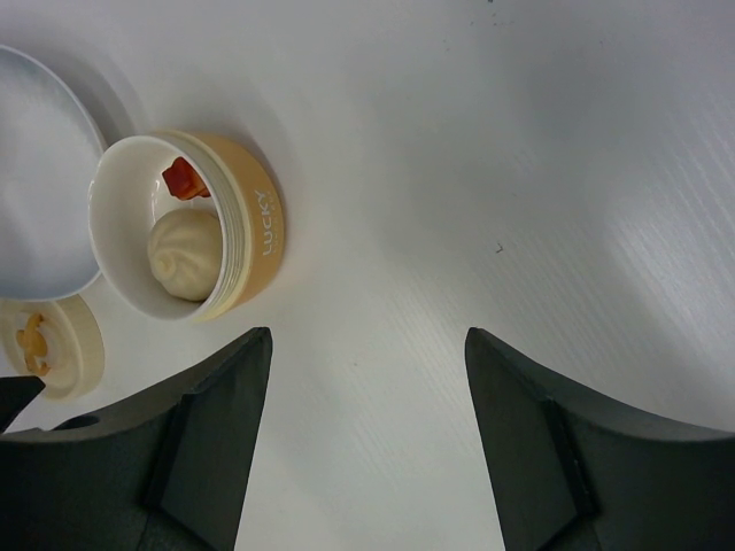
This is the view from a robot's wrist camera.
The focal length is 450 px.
At what distance from the camera does pixel (x=318, y=443) appear?

12.5 in

At what distance from the camera does pixel (x=439, y=269) appear?

10.0 in

At what distance from the camera does pixel (x=195, y=331) appear?

13.3 in

At what distance from the camera does pixel (x=156, y=375) appear?

14.5 in

At what distance from the camera does pixel (x=598, y=199) appear?

8.5 in

